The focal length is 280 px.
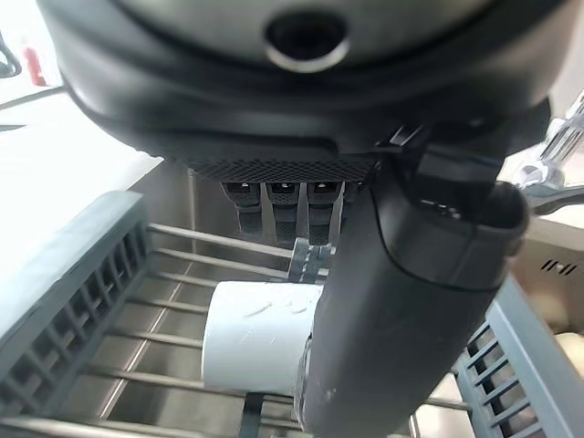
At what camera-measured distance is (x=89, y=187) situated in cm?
21.6

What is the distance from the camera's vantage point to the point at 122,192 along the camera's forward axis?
22.0 cm

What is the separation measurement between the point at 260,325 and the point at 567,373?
19.7cm

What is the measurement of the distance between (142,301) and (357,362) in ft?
0.699

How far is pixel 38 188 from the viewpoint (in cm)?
20.3

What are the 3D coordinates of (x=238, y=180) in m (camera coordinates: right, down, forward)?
(-0.021, -0.016, 0.087)

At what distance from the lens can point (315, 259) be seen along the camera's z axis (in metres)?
0.223

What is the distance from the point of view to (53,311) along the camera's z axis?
15.5 cm

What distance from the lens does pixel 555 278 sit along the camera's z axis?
1.223ft

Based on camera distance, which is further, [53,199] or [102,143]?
[102,143]

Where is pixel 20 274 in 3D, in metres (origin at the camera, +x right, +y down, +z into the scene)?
(-0.155, 0.023, 0.148)

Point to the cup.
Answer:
[255, 346]

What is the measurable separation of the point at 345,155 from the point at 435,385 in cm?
5.8

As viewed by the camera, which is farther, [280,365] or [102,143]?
[102,143]

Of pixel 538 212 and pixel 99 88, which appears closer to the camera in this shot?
pixel 99 88

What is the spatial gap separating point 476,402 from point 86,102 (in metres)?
0.303

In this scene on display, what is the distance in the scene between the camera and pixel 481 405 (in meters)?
0.225

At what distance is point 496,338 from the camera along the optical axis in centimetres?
22.4
